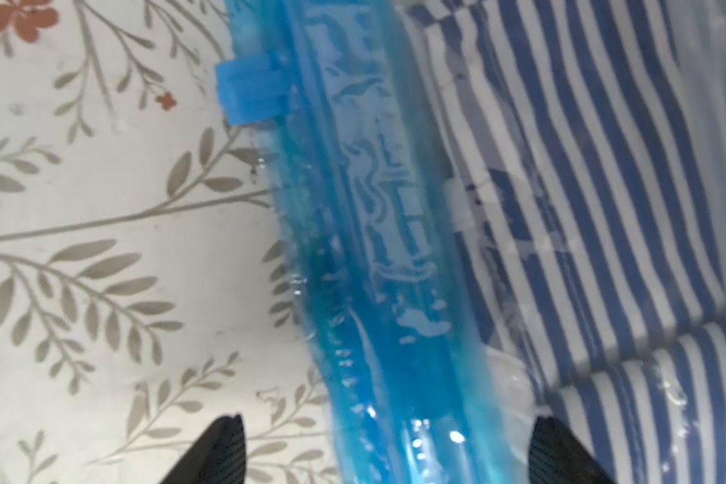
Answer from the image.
How far off is the small blue slider at x=245, y=93 from the hand's fingertips?
7.9 cm

